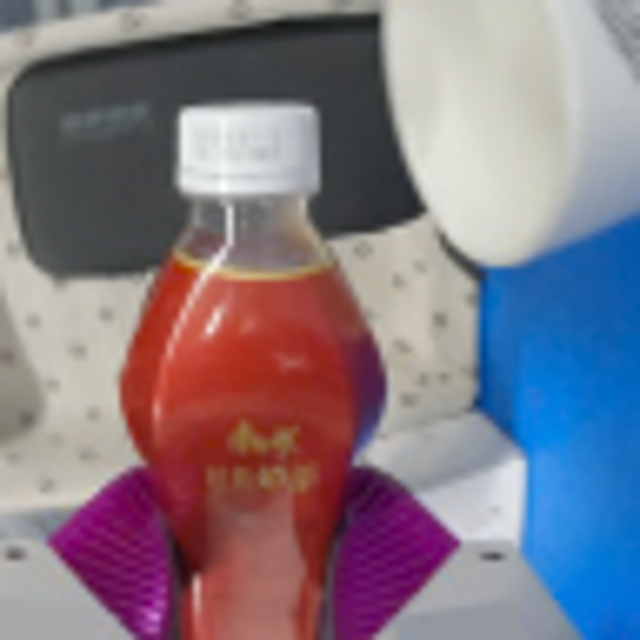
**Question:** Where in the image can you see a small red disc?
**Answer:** No small red disc in view.

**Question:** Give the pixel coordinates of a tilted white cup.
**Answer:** <570, 83>

